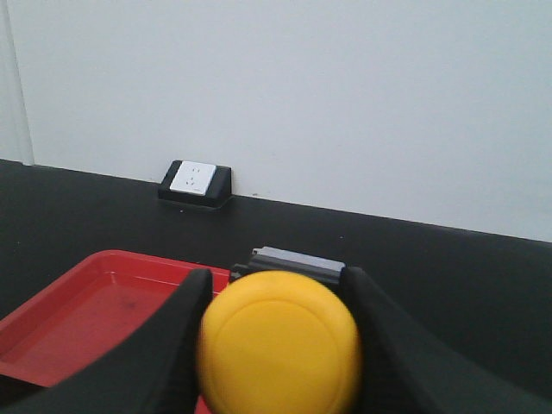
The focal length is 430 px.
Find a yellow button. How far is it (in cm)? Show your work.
Pixel: (279, 347)
Opposite edges: (198, 342), (359, 342)
Size in pixels = 359 - 198 = 161 px
Actual size ≈ 3.7 cm
Depth = focal length · actual size / size in pixels = 430 · 3.7 / 161 = 9.9 cm
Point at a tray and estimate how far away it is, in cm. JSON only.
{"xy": [84, 314], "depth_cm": 59.1}
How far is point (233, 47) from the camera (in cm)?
88.9
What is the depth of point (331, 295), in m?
0.104
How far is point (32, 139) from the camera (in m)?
1.131
